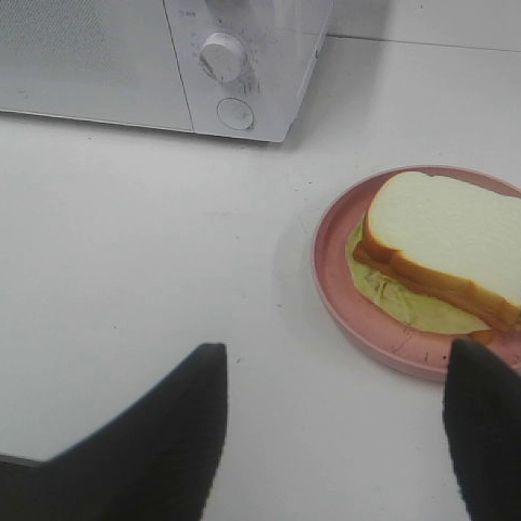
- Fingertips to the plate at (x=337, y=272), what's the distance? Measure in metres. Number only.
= 0.305
